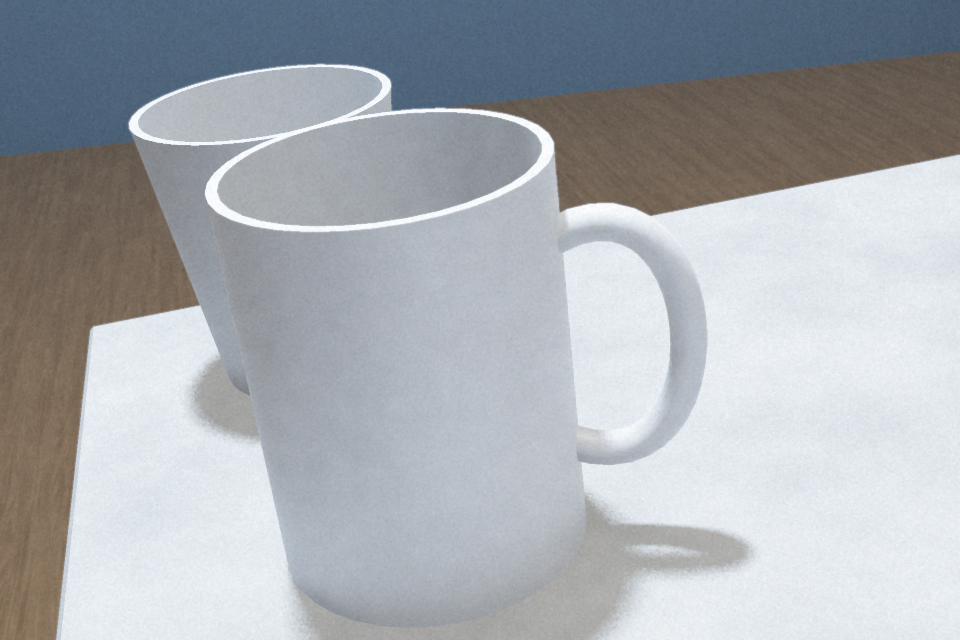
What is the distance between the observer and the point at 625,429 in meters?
0.343

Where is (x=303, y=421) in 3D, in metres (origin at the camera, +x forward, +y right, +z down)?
(0.307, -0.044, 0.025)

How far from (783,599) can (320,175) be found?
0.174 meters

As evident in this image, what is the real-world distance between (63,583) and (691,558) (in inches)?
7.27

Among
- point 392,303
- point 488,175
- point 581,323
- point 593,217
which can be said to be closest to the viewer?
point 392,303

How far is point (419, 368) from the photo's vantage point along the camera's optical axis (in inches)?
11.53

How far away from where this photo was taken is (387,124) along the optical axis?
0.355 metres

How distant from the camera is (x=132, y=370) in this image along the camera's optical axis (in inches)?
18.99

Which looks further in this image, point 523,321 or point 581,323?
point 581,323

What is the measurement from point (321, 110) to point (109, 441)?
5.76 inches

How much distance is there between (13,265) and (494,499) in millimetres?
2654

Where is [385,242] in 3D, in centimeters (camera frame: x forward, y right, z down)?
(27.8, -2.1, -1.8)

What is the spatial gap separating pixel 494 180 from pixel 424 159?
0.075 feet

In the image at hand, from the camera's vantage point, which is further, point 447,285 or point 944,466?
point 944,466

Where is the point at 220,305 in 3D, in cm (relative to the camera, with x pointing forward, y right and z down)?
(43.1, -9.1, -0.5)

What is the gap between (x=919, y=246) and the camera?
1.653 feet

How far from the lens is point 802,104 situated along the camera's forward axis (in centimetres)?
314.5

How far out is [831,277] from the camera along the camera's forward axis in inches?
19.18

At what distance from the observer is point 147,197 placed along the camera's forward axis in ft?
10.050

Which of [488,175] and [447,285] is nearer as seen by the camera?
[447,285]

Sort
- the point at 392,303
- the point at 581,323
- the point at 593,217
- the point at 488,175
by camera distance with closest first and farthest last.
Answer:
the point at 392,303 → the point at 593,217 → the point at 488,175 → the point at 581,323

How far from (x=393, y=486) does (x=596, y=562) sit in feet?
0.231

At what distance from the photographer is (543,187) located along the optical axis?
0.986ft
